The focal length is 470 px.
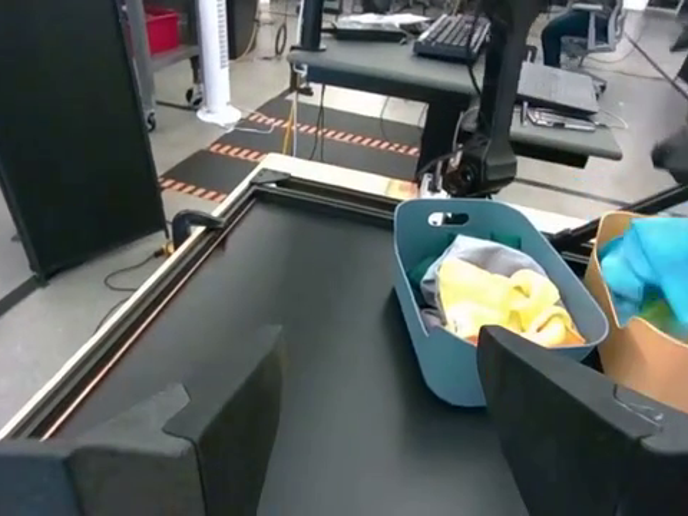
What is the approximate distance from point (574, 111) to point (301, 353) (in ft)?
3.297

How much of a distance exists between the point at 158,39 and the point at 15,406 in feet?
8.514

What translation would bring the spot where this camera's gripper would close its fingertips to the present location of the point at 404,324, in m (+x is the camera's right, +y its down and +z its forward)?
(0.071, 0.068, 0.505)

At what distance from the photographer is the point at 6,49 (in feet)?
4.592

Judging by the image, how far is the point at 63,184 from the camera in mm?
1701

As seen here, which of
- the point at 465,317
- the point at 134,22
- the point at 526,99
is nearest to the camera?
the point at 465,317

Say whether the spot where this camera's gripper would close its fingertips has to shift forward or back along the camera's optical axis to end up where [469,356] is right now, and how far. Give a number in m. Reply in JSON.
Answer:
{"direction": "forward", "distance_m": 0.337}

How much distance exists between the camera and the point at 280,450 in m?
0.456

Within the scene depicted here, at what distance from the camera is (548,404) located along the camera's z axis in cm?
7.6

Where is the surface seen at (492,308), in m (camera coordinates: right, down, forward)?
(0.157, 0.054, 0.492)

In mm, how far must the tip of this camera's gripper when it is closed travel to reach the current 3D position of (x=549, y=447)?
43

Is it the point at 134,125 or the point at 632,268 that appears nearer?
the point at 632,268

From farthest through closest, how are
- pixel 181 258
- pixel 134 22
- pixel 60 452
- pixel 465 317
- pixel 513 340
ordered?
1. pixel 134 22
2. pixel 181 258
3. pixel 465 317
4. pixel 513 340
5. pixel 60 452

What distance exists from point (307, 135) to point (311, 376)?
2770mm

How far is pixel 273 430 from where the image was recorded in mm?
96

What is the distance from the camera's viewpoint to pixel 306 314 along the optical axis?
0.612m

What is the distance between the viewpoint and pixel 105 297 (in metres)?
1.772

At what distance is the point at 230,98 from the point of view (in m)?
3.595

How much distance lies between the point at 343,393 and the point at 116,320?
0.931 feet

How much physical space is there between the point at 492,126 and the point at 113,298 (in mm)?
1599

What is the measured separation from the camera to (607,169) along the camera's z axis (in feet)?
10.367

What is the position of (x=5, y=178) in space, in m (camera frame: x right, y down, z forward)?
(-1.151, -0.270, 1.554)

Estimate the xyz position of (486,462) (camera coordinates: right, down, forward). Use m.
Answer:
(0.145, 0.208, 0.469)

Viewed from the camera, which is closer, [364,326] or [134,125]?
[364,326]

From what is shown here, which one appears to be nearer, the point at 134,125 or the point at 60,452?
the point at 60,452

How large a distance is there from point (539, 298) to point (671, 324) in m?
0.190

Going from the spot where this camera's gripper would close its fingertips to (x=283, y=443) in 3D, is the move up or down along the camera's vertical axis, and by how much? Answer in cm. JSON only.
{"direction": "down", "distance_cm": 16.6}
